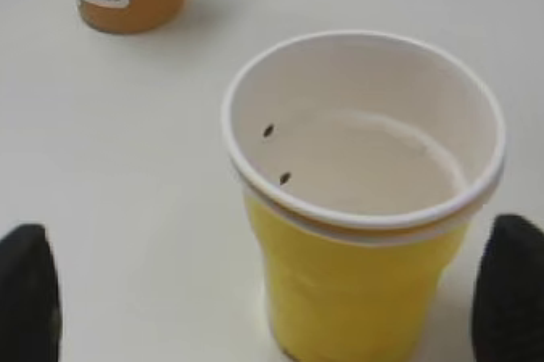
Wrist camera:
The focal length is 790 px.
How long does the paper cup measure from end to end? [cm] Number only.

9.2

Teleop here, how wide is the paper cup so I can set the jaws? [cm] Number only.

6.1

